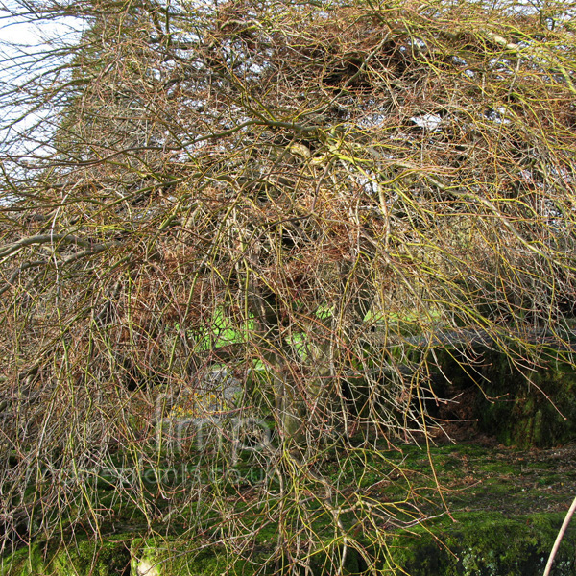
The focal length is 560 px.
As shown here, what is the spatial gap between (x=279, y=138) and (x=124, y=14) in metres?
1.73

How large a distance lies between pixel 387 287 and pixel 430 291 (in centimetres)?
104

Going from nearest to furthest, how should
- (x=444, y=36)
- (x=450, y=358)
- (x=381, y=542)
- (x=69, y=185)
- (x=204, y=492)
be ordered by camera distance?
(x=381, y=542) → (x=204, y=492) → (x=69, y=185) → (x=444, y=36) → (x=450, y=358)

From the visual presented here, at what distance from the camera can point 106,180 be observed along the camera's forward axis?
3953 mm

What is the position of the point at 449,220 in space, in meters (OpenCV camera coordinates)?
(1.53, -0.64, 5.34)

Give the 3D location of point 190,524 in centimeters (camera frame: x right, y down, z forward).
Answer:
(-64, 155, 370)

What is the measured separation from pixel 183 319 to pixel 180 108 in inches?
106

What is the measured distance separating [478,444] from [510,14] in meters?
5.02

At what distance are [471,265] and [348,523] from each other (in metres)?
2.17

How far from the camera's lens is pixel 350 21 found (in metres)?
5.32

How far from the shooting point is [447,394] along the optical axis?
8344 millimetres

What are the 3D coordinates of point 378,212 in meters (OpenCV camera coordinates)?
(0.61, -0.51, 3.79)

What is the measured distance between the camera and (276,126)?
11.6 ft

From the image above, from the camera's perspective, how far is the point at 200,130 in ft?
15.7

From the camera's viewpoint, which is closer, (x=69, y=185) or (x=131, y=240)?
(x=131, y=240)

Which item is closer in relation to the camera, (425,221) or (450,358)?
(425,221)

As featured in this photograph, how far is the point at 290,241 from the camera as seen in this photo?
5.84m

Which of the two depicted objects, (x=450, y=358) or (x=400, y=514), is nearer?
(x=400, y=514)

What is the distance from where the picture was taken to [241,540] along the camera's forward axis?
384 centimetres

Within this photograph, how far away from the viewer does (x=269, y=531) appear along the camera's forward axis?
424 centimetres

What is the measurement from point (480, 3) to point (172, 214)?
375 cm

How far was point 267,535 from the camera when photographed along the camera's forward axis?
13.6ft

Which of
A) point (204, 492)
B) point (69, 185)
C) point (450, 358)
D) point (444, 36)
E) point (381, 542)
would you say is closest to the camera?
point (381, 542)
